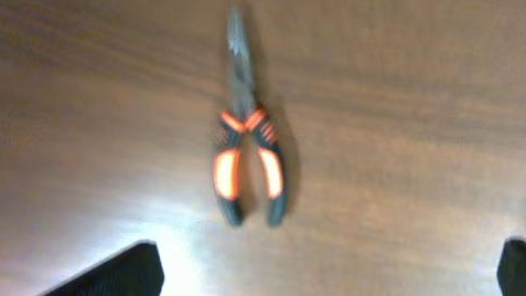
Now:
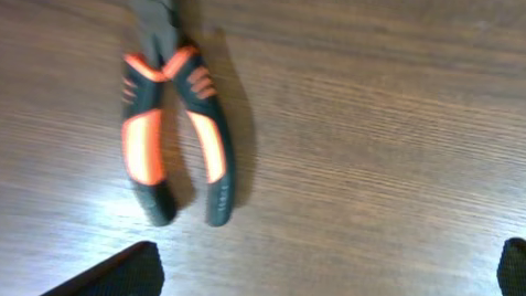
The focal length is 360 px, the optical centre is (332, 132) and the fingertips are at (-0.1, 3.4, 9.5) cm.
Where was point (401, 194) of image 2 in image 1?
[398, 207]
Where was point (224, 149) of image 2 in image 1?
[282, 175]
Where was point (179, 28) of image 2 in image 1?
[256, 97]
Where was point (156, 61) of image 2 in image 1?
[240, 118]
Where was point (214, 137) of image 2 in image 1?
[275, 167]
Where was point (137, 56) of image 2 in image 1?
[228, 115]
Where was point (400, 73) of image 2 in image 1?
[395, 125]
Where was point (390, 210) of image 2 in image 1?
[391, 218]
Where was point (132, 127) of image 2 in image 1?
[222, 160]
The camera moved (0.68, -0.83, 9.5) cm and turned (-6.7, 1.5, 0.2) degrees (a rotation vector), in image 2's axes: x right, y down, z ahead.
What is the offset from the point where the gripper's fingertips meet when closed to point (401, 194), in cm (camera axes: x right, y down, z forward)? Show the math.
In image 1: (398, 207)
Lens distortion: small
Without the rotation = (398, 207) rotated by (6.7, -1.5, -0.2) degrees = (387, 163)
Parallax in y = 163 - 194 = -31 px
Pixels from centre = 163 - 132 = 31 px
Depth = (focal length * move down - pixels from centre * move ahead) / parallax = (360 * (-0.83) - 31 * 9.5) / (-31) = (-298.8 - 294.5) / (-31) = -593.3 / (-31) = 19.1 cm
Right of the camera = (x - centre x) * depth / focal length = (401 - 332) * 19.1 / 360 = 3.7 cm
Down from the camera = (y - centre y) * depth / focal length = (194 - 132) * 19.1 / 360 = 3.3 cm
Offset = (right, down, depth) - fingertips = (3.7, 3.3, 19.1) - (-0.1, 3.4, 9.5) = (3.8, -0.1, 9.6) cm
Between the fingers? no
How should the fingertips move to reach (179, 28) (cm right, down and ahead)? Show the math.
In image 1: (256, 97)
Lens distortion: small
Without the rotation = (256, 97) rotated by (6.7, -1.5, -0.2) degrees = (244, 54)
Parallax in x = 244 - 179 = 65 px
Pixels from centre = 244 - 332 = -88 px
Depth = (focal length * move right - pixels from centre * move ahead) / parallax = (360 * 0.68 - (-88) * 9.5) / 65 = (244.8 - (-836)) / 65 = 1080.8 / 65 = 16.6 cm
Right of the camera = (x - centre x) * depth / focal length = (179 - 332) * 16.6 / 360 = -7.1 cm
Down from the camera = (y - centre y) * depth / focal length = (28 - 132) * 16.6 / 360 = -4.8 cm
Offset = (right, down, depth) - fingertips = (-7.1, -4.8, 16.6) - (-0.1, 3.4, 9.5) = (-7.0, -8.2, 7.1) cm
Between the fingers? no
